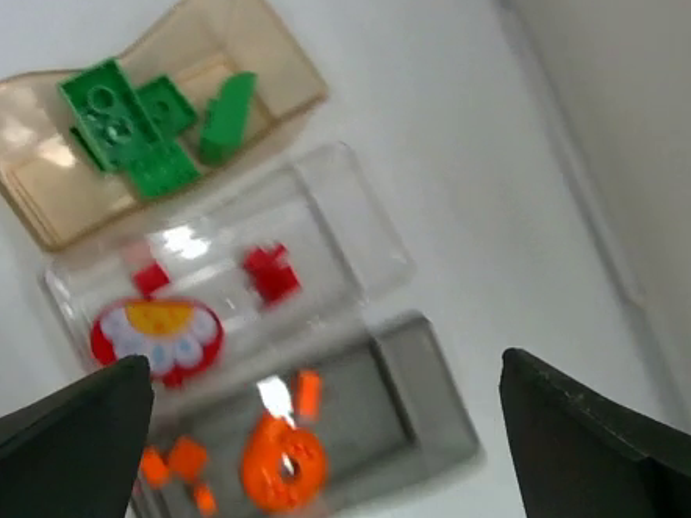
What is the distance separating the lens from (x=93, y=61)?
0.361m

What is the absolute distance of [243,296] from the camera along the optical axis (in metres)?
0.354

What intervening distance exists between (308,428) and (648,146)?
0.928 feet

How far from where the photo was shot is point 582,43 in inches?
16.90

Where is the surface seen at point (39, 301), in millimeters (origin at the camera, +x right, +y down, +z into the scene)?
(-160, 22, 321)

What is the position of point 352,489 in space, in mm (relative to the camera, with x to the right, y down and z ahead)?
(4, 129, 340)

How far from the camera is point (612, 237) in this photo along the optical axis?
45.0cm

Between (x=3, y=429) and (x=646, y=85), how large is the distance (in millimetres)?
408

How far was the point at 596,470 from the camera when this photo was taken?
91mm

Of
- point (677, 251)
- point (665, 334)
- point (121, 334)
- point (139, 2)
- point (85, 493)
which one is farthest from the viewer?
point (665, 334)

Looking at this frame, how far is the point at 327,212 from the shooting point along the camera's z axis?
15.07 inches

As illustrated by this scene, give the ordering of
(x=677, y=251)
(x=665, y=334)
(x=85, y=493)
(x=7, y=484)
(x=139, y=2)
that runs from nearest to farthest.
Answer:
(x=7, y=484)
(x=85, y=493)
(x=139, y=2)
(x=677, y=251)
(x=665, y=334)

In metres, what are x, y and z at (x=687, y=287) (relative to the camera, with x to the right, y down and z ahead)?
(0.228, 0.019, 0.409)

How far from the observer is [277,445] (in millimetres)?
326

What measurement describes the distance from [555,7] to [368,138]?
0.171 m

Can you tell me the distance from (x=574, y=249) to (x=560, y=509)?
35.3 centimetres

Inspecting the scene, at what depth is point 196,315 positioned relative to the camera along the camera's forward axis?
309 mm

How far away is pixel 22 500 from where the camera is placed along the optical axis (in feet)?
0.292

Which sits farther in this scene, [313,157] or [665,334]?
[665,334]

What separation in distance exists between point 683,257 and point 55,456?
16.13 inches

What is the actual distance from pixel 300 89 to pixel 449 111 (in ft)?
0.426

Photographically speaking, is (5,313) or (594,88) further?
(594,88)

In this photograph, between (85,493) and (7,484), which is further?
(85,493)
